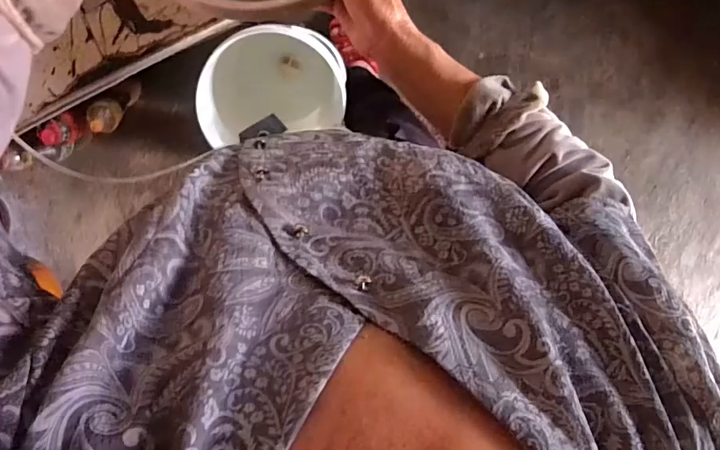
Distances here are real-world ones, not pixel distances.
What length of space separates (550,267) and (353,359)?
11.9 centimetres

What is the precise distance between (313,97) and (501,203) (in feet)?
3.226

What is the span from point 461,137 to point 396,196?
128 mm

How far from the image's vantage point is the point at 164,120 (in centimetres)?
127.9

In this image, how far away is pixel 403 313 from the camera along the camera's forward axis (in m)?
0.226

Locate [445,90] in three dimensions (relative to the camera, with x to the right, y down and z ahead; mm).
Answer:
(73, -106, 387)

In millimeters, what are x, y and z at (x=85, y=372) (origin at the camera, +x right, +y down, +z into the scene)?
(-104, 64, 168)

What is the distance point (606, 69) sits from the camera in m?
1.326

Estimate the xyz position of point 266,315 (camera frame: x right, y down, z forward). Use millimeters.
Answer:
(-41, 43, 223)

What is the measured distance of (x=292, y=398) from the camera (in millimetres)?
186

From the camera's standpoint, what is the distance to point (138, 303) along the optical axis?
20.5 cm

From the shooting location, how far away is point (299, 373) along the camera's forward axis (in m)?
0.196

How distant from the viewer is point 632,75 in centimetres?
132.7

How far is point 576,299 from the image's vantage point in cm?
23.6

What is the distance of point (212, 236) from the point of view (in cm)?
25.4

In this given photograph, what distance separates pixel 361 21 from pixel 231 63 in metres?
1.095

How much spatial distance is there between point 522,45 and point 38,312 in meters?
1.358
